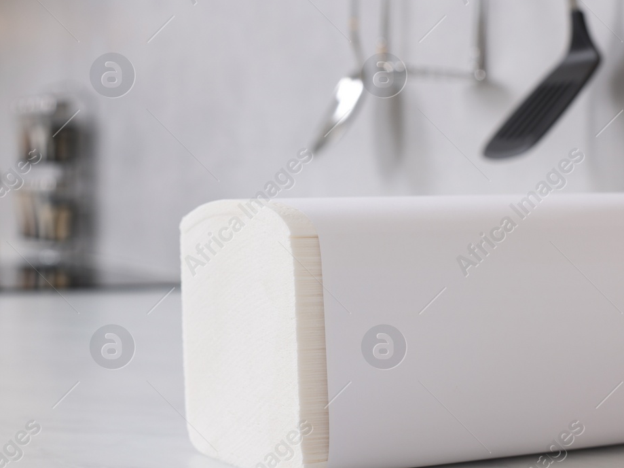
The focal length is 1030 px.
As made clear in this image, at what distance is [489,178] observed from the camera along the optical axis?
1.01 m

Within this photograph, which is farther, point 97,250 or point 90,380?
point 97,250

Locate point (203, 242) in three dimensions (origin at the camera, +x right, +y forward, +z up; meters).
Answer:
(-0.06, 0.52, 0.00)

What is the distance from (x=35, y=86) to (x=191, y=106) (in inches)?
31.0

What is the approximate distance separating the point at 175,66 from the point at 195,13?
107 millimetres

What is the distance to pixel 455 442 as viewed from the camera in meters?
0.51

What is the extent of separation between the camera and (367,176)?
1.20m

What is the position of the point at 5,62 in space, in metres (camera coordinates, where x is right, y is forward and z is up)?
(-0.74, 2.46, 0.42)

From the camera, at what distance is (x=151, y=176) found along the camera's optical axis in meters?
1.73

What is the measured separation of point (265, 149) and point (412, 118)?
332 millimetres

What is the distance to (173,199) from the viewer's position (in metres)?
1.66

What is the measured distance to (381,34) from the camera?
3.81 feet

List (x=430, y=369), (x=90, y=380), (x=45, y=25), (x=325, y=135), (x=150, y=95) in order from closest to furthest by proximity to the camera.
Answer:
1. (x=430, y=369)
2. (x=90, y=380)
3. (x=325, y=135)
4. (x=150, y=95)
5. (x=45, y=25)

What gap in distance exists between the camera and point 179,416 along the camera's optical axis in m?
0.65

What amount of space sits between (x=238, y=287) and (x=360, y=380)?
0.25ft

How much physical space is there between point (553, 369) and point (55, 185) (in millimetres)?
1550

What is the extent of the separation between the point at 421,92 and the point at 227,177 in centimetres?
47

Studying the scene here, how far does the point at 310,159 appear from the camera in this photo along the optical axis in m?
1.30

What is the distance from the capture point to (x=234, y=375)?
0.51 metres

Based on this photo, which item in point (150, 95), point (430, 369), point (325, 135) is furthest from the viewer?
point (150, 95)

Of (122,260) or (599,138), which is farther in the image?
(122,260)

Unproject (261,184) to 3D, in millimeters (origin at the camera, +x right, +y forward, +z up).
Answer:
(-70, 1414, 68)

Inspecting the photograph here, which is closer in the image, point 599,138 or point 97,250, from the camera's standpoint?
point 599,138
